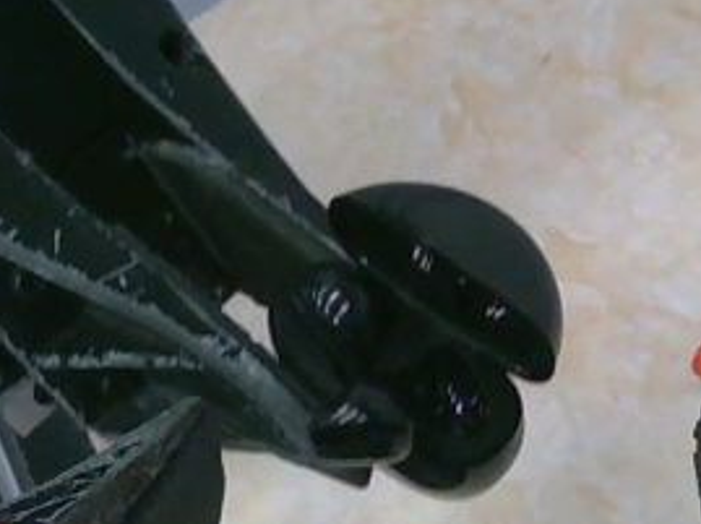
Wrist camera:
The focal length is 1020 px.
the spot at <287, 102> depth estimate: 624 mm
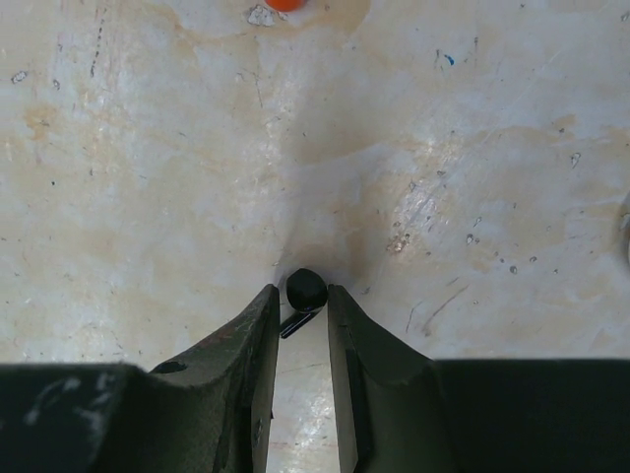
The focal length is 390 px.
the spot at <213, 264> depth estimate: 151 mm
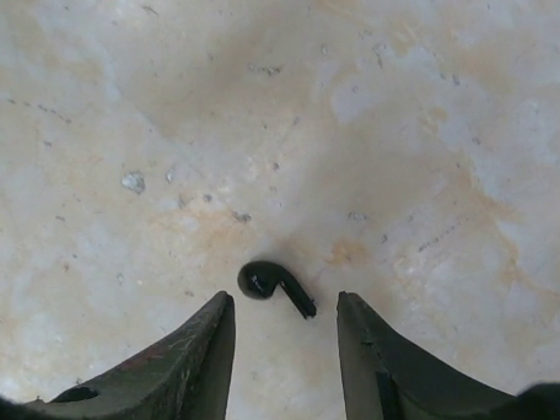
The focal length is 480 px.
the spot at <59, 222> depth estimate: 192 mm
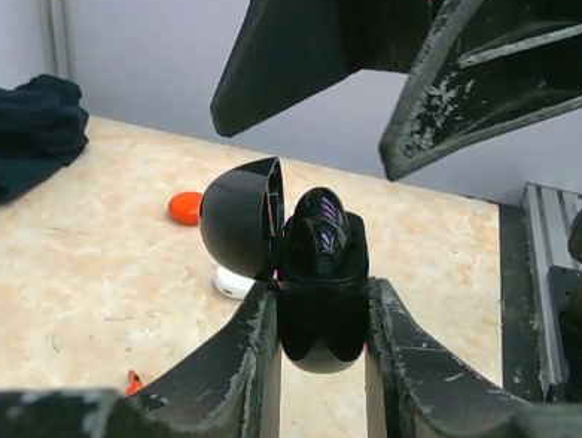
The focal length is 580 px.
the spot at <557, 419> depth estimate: 36 mm
